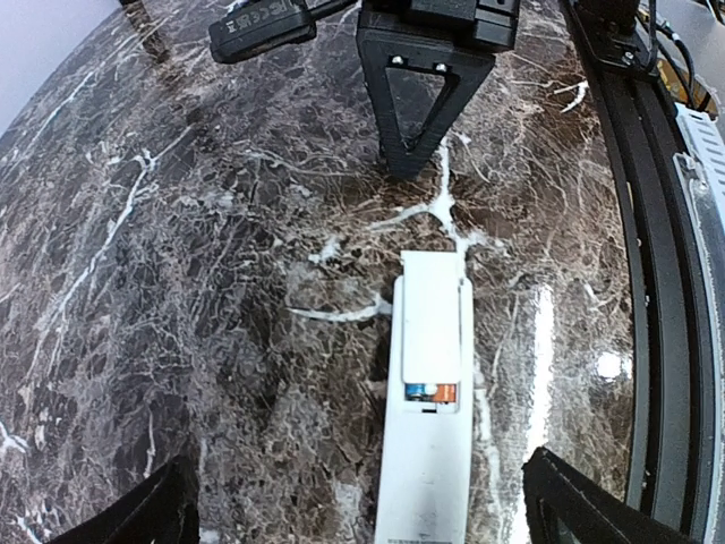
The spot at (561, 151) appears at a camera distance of 22.0 centimeters.
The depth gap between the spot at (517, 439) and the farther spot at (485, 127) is 8.2 centimeters.
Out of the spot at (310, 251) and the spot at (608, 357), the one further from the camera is the spot at (310, 251).
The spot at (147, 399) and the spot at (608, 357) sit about 24.1 centimeters from each other.
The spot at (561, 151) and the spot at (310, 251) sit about 17.2 centimeters from each other.
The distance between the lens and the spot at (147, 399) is 18.4 centimeters.
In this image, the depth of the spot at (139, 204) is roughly 24.8 centimeters.
